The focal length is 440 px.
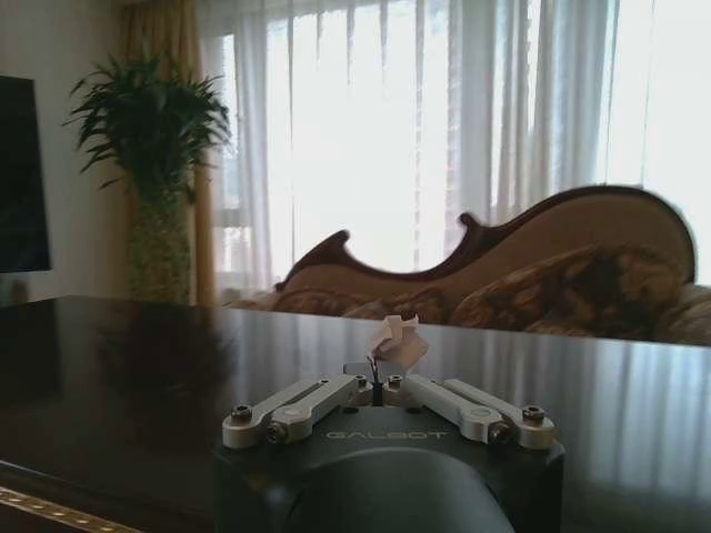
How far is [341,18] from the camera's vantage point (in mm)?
2443

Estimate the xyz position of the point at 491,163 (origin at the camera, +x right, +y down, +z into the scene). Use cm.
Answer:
(74.0, -55.4, 227.7)

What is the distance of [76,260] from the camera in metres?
2.58

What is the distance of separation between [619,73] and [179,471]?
2506mm

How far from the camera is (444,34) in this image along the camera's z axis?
7.466 ft

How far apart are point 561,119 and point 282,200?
63.00 inches

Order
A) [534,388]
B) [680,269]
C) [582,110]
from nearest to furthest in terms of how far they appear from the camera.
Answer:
1. [534,388]
2. [680,269]
3. [582,110]

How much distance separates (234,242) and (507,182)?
1.71 m

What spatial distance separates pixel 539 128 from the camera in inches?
86.24

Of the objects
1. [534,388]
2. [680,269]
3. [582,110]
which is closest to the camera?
[534,388]

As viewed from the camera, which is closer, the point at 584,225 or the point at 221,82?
the point at 584,225

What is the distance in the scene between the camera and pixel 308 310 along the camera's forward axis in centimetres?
171.2

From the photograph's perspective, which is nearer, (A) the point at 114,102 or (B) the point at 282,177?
(A) the point at 114,102

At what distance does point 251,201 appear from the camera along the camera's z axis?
2771 mm

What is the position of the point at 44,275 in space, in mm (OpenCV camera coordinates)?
(-1716, 39, 2411)

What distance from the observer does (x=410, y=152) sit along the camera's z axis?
94.42 inches

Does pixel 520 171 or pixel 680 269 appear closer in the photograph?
pixel 680 269

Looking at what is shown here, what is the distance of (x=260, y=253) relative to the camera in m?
2.79

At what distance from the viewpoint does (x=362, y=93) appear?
2447 millimetres

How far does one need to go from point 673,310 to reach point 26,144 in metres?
2.75

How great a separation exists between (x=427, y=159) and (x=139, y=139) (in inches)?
56.94

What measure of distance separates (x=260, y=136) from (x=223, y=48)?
2.029 ft

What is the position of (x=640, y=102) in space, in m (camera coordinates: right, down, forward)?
(1.375, -0.791, 2.042)
